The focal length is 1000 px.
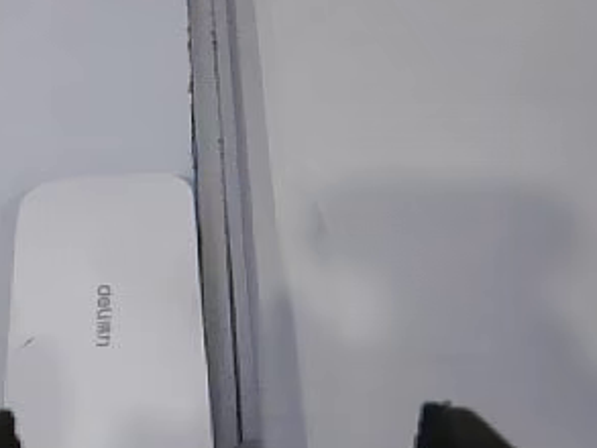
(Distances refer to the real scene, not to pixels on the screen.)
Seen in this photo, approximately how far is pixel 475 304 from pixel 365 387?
0.178 ft

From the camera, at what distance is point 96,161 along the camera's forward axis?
39.3 centimetres

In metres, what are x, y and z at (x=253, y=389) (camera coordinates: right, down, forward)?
(-0.015, 0.056, 0.333)

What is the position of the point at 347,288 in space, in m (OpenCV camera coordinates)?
(0.018, 0.024, 0.370)

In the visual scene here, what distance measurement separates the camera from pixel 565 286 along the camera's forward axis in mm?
374

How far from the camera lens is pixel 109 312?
1.018 ft

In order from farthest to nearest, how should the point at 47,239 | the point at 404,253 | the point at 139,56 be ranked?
the point at 139,56 → the point at 404,253 → the point at 47,239

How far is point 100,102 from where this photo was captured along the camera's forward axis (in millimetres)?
412

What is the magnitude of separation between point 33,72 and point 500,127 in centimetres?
19.8

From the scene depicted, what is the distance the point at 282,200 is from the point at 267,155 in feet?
0.079

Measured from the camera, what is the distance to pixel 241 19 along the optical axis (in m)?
0.459

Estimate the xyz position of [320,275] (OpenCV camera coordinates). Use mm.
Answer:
(8, 19, 374)

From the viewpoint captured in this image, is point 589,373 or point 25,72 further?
point 25,72

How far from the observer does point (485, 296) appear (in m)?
0.371

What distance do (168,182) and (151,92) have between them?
76mm

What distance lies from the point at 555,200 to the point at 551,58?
80mm

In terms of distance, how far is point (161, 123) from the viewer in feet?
1.328

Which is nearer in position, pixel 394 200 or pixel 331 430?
pixel 331 430

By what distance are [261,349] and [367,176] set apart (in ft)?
0.300

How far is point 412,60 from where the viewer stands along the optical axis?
17.56 inches

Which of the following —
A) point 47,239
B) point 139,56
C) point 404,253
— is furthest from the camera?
point 139,56

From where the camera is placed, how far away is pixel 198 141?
0.401m

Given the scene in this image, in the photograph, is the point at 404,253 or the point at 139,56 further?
the point at 139,56
